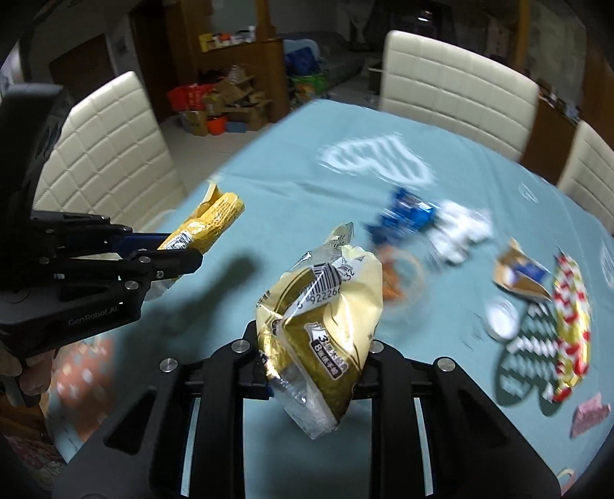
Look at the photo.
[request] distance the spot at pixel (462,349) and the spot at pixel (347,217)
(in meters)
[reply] 0.173 m
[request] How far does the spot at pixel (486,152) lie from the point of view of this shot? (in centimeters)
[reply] 34.0 cm
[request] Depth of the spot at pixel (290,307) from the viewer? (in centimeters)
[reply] 8.1 cm
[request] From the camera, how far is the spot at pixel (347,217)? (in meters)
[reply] 0.245 m
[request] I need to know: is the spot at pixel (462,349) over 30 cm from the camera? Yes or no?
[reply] No
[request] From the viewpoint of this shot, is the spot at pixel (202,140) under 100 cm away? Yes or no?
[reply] No
